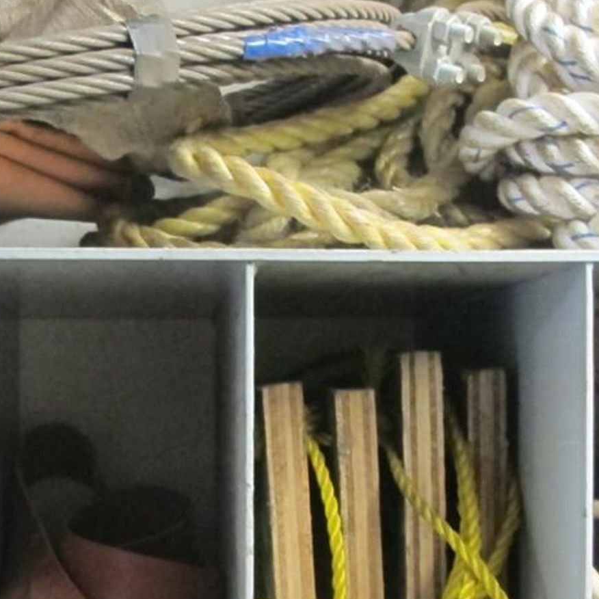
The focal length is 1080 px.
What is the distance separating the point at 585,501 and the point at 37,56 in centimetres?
48

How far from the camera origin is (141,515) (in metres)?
1.12

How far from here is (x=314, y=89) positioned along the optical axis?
94 cm

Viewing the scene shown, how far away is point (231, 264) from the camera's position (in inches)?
30.0

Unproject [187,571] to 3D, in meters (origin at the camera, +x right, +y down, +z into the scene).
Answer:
(-0.10, 0.24, 0.96)

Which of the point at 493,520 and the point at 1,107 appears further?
the point at 493,520

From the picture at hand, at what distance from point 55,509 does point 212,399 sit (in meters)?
0.21

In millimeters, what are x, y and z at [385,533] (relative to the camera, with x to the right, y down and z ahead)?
(73, 201, 933)

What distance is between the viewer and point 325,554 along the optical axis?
894mm

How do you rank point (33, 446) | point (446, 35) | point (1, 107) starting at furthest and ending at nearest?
point (33, 446)
point (446, 35)
point (1, 107)

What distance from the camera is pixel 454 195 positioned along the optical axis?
0.92m

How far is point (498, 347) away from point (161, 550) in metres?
0.38

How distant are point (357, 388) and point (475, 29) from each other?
1.02 feet

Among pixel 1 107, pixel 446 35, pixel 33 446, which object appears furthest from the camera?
pixel 33 446

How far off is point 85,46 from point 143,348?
51 centimetres

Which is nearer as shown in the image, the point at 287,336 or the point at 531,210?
the point at 531,210

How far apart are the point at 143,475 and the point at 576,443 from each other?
0.54 metres

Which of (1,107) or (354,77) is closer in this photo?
(1,107)

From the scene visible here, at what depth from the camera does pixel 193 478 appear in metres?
1.17

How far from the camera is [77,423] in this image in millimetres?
1162

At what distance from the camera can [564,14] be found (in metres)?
0.83

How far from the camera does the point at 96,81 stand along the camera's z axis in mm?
726

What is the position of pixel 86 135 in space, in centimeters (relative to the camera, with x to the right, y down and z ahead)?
(-16, -12, 81)
